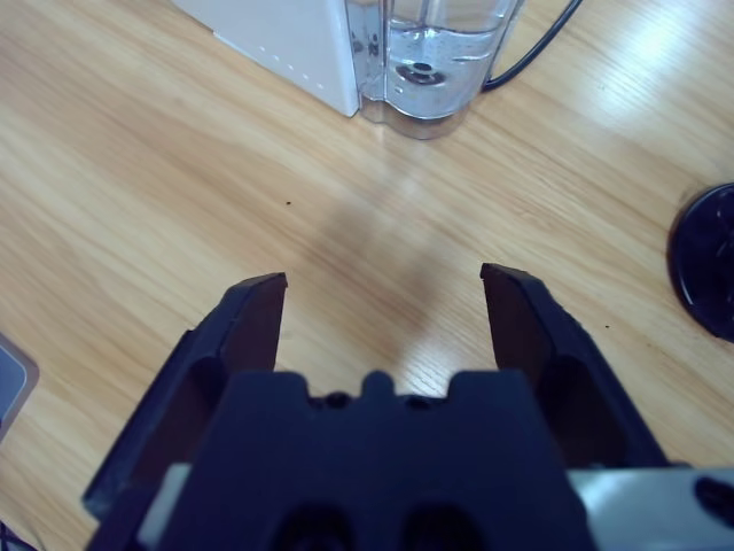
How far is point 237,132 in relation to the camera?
0.244m

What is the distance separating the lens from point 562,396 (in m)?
0.076

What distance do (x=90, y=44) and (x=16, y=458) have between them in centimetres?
31.3

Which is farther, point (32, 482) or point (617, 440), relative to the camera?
point (32, 482)

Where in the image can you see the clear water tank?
[442, 59]

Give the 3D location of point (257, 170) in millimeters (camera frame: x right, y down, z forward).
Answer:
(-84, -86, 241)

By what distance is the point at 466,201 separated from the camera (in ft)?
0.769

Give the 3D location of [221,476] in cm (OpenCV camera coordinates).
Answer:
(-2.0, 2.4, 4.4)

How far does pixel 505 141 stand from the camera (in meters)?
0.237

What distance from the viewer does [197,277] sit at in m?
0.236

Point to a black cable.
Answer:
(539, 47)

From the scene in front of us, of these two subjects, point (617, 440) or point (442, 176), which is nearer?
point (617, 440)

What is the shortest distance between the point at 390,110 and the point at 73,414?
29.7 cm

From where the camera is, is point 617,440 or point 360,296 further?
point 360,296

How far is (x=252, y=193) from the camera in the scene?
24.0 centimetres

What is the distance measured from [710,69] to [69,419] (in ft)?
1.714

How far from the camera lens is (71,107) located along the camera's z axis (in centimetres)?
24.9

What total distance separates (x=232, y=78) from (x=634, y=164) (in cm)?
29.2

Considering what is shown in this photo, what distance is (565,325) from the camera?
0.260ft

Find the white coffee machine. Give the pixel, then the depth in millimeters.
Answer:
(288, 47), 204 millimeters
